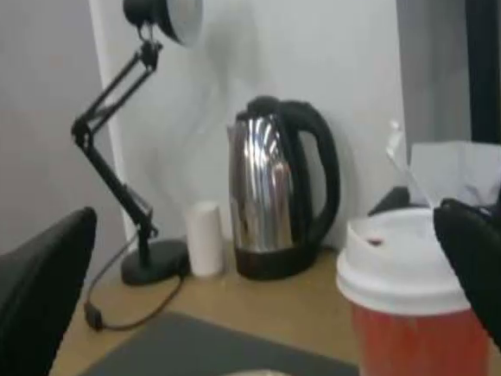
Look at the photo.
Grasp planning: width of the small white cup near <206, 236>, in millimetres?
Around 71 millimetres across.

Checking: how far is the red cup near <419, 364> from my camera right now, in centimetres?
Its depth is about 21.9 centimetres.

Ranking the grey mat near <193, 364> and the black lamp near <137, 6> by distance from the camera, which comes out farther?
The black lamp is further away.

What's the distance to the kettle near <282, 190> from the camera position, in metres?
That's 0.722 metres.

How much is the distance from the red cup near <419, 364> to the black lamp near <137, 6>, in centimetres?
About 65.1 centimetres.

